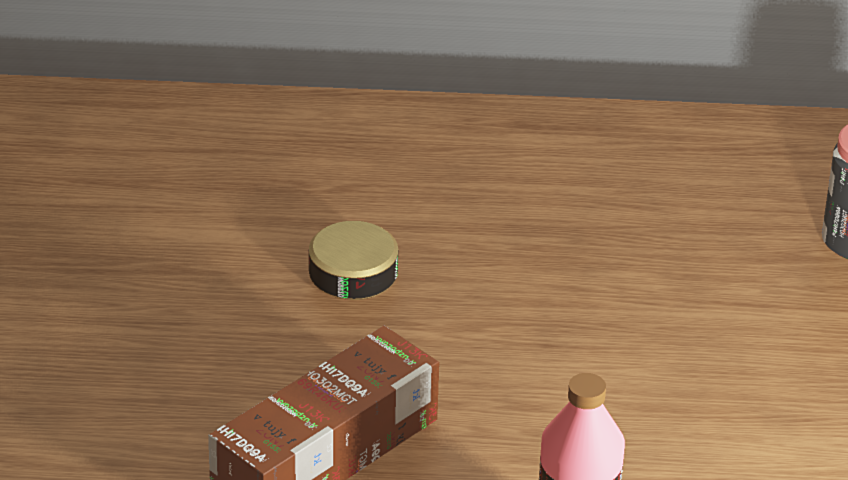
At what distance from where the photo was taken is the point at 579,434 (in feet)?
7.29

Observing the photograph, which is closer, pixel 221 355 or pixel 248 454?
pixel 248 454

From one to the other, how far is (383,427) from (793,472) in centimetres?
36.4

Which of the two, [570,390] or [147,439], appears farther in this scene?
[147,439]

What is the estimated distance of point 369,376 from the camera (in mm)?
2418

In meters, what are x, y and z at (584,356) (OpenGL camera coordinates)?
(0.148, -0.108, -2.552)

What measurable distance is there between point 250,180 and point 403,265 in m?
0.20

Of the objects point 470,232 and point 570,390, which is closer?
point 570,390

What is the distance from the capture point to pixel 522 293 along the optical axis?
2622 millimetres

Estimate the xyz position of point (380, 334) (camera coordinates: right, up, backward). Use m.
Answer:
(-0.039, -0.084, -2.462)

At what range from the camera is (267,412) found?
7.801 feet

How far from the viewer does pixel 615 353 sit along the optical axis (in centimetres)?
255.6

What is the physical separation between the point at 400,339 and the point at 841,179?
0.47m

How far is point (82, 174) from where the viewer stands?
275.2cm

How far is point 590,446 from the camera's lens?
2.23m

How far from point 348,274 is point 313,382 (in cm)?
20.1

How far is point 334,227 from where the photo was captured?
2638 mm
